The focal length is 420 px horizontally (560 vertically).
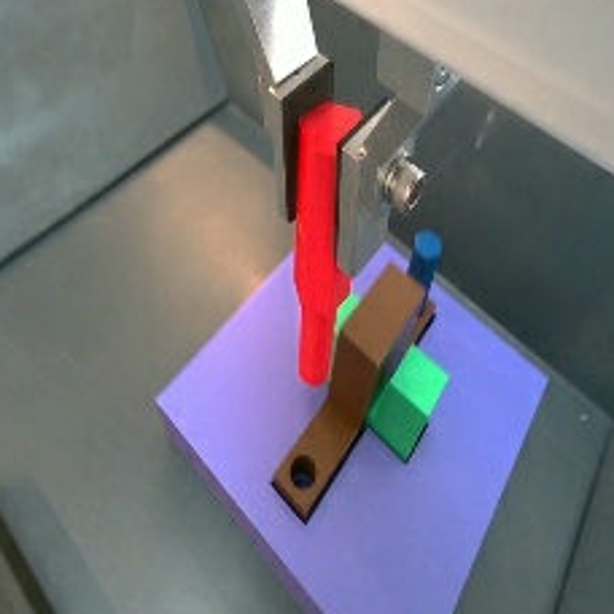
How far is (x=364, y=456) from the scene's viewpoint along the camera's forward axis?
0.311m

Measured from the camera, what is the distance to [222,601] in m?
0.309

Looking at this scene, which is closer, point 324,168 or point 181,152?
point 324,168

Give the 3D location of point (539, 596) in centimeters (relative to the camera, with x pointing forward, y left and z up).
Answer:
(32.7, -18.4, -17.1)

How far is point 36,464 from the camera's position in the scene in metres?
0.342

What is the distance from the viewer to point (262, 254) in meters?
0.461

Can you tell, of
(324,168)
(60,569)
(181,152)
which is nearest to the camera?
(324,168)

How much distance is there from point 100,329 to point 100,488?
11.9cm

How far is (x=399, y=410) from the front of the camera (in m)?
0.286

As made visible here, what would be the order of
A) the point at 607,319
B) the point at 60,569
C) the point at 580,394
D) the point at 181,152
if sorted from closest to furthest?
1. the point at 60,569
2. the point at 607,319
3. the point at 580,394
4. the point at 181,152

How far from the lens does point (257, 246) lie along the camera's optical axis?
0.466m

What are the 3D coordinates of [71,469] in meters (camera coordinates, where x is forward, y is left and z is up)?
(0.342, 0.193, -0.100)

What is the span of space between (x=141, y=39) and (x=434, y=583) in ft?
1.742

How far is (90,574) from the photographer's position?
1.014 ft

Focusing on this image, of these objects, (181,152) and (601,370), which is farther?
(181,152)

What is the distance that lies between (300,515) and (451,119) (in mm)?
306

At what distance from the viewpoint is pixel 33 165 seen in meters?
0.442

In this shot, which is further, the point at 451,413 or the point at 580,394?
the point at 580,394

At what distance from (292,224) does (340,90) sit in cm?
13.1

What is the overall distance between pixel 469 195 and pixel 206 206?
288 mm

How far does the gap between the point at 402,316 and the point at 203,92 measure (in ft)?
1.343

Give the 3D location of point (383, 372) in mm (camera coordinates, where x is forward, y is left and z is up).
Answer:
(282, -51, -33)

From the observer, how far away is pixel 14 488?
332 millimetres
